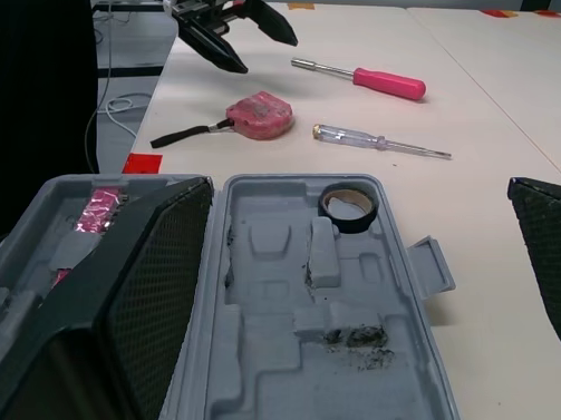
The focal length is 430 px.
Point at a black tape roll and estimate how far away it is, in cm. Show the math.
Location: (347, 192)
Edges: (322, 192), (372, 222)
Span in the image = √((372 − 322)² + (222 − 192)²) = 58 px
Actual span ≈ 4.5 cm
Depth = focal length × actual span ÷ span in the image = 430 × 4.5 ÷ 58 = 33.4 cm
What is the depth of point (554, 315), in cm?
8.3
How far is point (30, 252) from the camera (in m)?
0.266
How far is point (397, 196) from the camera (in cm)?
34.7
